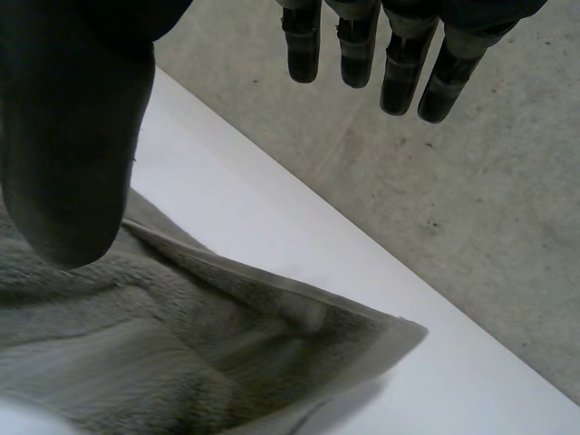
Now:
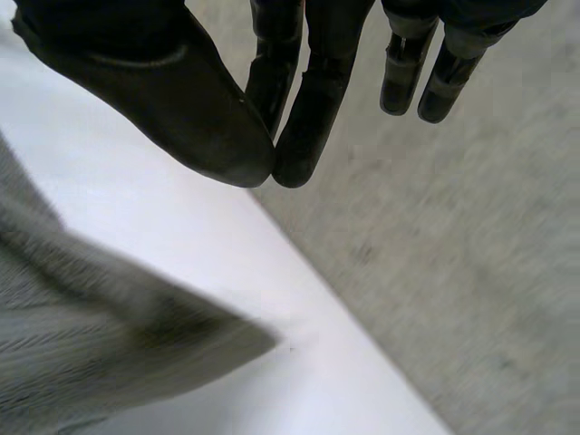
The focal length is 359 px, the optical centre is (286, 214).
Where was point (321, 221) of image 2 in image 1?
[384, 205]
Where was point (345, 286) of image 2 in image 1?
[418, 260]
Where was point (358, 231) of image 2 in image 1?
[421, 208]
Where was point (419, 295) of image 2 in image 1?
[490, 257]
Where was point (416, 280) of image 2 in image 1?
[485, 244]
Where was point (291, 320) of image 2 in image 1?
[381, 298]
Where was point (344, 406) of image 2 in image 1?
[445, 363]
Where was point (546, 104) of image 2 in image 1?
out of view
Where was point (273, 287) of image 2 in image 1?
[358, 272]
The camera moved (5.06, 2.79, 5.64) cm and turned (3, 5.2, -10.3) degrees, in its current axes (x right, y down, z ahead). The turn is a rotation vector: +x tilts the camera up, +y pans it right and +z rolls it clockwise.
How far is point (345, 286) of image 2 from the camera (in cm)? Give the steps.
Match in image 1: (418, 260)
Lens distortion: small
Without the rotation = (418, 260) rotated by (-3, -5.2, 10.3) degrees = (372, 297)
Disparity in x = 372 − 345 = 27 px
Pixels from centre = 372 − 286 = 86 px
Depth = (focal length × move right − pixels from centre × move ahead) / disparity = (359 × 5.06 − 86 × 5.64) / 27 = (1816.54 − 485.04) / 27 = 1331.5 / 27 = 49.3 cm
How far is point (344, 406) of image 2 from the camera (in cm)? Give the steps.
Match in image 1: (445, 363)
Lens distortion: small
Without the rotation = (445, 363) rotated by (-3, -5.2, 10.3) degrees = (381, 403)
Disparity in x = 381 − 344 = 37 px
Pixels from centre = 381 − 286 = 95 px
Depth = (focal length × move right − pixels from centre × move ahead) / disparity = (359 × 5.06 − 95 × 5.64) / 37 = (1816.54 − 535.8) / 37 = 1280.74 / 37 = 34.6 cm
